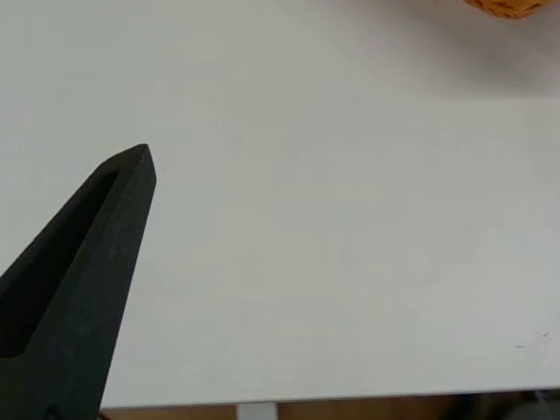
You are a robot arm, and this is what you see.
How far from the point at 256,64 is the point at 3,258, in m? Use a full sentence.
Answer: The actual distance between the point at 3,258 and the point at 256,64 is close to 0.190 m.
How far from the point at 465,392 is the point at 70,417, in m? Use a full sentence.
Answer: The actual distance between the point at 70,417 and the point at 465,392 is close to 0.282 m.
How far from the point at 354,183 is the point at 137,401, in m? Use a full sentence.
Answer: The actual distance between the point at 137,401 and the point at 354,183 is close to 0.170 m.
